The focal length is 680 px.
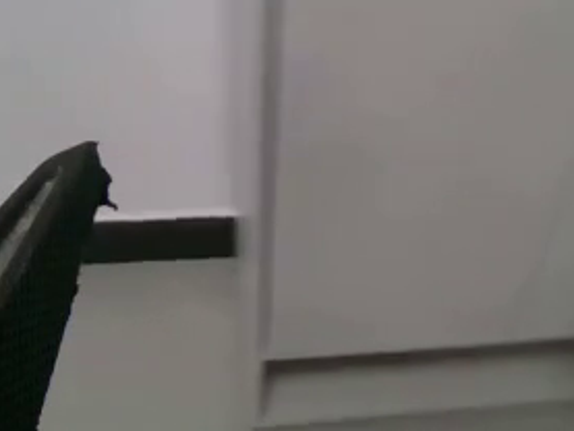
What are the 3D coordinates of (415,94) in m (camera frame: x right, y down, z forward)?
(0.096, -0.091, 0.506)

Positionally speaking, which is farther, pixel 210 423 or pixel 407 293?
pixel 210 423

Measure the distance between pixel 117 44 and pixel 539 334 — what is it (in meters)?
0.581

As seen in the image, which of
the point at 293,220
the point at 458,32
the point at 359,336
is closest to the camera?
the point at 458,32

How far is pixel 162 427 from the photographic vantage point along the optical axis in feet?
2.664

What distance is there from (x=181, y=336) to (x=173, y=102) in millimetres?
305

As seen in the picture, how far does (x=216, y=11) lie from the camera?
0.740m

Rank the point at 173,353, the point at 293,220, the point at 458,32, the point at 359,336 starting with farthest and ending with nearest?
the point at 173,353
the point at 359,336
the point at 293,220
the point at 458,32

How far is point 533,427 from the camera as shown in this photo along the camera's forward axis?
837 millimetres

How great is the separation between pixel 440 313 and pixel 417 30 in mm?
333

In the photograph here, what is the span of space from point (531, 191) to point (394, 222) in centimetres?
12.6

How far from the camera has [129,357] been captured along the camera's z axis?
2.866 feet

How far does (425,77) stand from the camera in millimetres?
497

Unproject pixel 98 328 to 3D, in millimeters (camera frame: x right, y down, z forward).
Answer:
(-249, 148, 899)

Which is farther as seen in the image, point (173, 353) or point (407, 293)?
point (173, 353)

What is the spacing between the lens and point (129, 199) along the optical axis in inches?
36.34

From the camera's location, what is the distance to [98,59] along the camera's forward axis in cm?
78.3

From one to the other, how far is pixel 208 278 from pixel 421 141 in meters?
0.502

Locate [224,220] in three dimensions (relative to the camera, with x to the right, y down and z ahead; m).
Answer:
(-0.089, 0.007, 0.952)

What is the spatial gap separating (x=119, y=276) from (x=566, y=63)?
667mm

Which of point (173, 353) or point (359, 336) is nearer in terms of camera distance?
point (359, 336)

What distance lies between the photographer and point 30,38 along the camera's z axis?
2.484 ft

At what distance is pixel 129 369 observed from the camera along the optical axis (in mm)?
860
